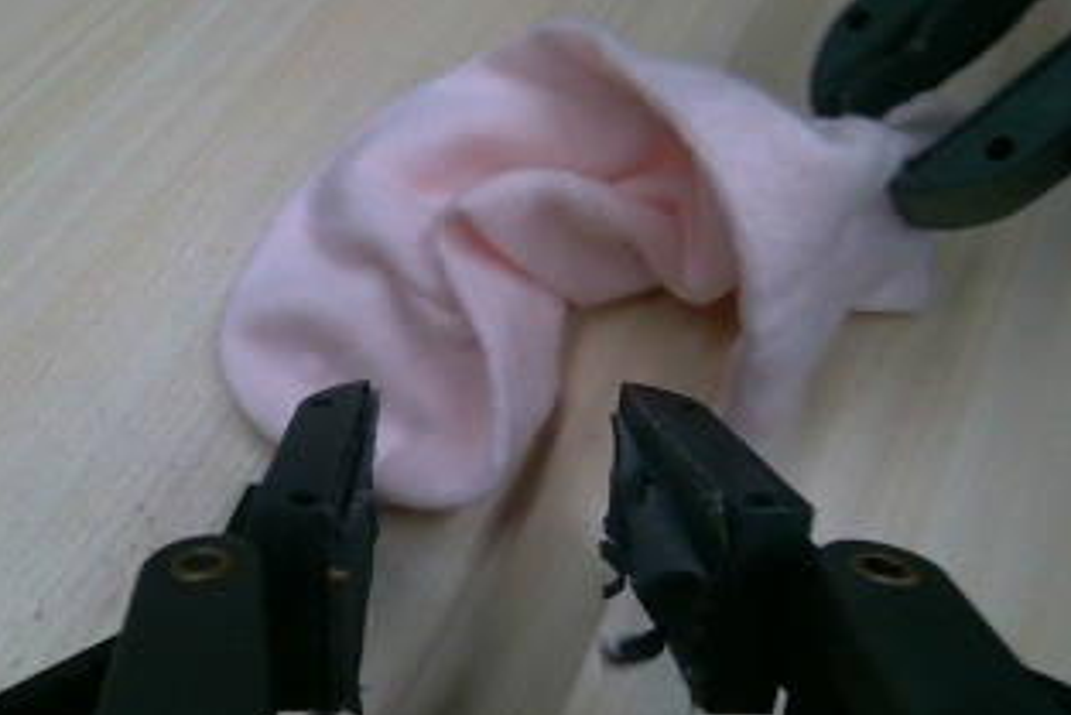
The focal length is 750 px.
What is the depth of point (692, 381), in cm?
12.9
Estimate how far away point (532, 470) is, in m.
0.121
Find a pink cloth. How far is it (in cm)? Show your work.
Position in the image: (583, 176)
Edge pixels: (223, 333), (895, 169)
Span in the image = sqrt((895 - 223)^2 + (333 - 169)^2) = 692 px
Real span ≈ 10.4 cm
Depth = focal length * real span / span in the image = 750 * 10.4 / 692 = 11.3 cm
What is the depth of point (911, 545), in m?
0.120
